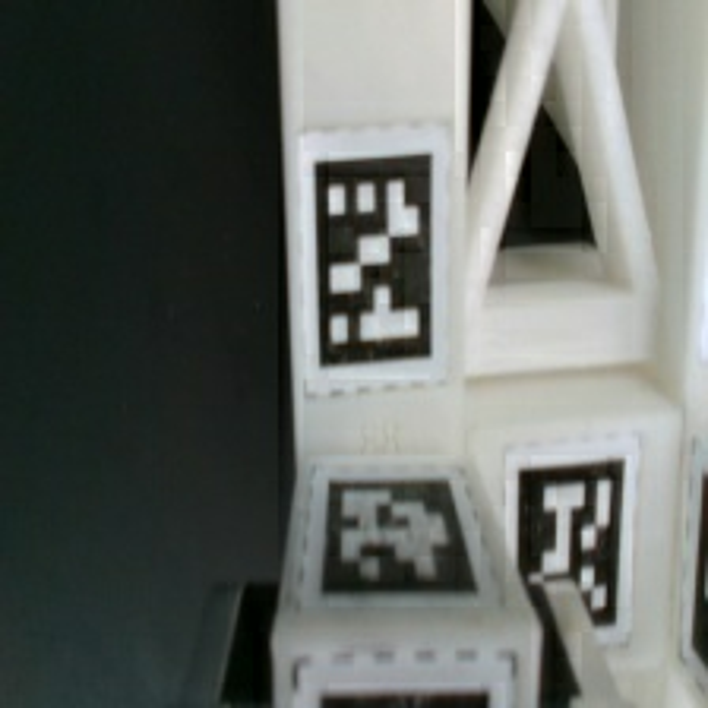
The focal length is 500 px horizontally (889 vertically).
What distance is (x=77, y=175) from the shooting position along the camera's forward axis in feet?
0.577

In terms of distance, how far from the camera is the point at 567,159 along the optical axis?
0.181m

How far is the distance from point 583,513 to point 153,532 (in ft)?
0.530

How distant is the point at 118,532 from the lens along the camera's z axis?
0.649 feet

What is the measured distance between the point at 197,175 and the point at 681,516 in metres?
0.154

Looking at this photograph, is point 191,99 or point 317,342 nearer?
point 317,342

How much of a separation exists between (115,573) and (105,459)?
0.028 meters

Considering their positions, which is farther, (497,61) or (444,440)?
(497,61)

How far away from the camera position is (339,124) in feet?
0.292

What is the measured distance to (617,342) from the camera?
0.106 meters

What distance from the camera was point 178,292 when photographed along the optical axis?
18.4 cm

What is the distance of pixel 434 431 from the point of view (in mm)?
96

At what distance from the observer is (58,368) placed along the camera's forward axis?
0.187 meters

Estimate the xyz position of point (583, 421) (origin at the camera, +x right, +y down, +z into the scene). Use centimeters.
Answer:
(4.4, 0.8, 9.9)

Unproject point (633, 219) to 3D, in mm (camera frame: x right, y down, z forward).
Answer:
(57, -15, 104)

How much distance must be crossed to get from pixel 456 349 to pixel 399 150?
2.4 cm

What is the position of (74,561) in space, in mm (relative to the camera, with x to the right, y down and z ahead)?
(-113, 48, 199)

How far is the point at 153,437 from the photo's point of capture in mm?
192

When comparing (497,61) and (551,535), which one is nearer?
(551,535)

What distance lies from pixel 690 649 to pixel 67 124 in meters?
0.198
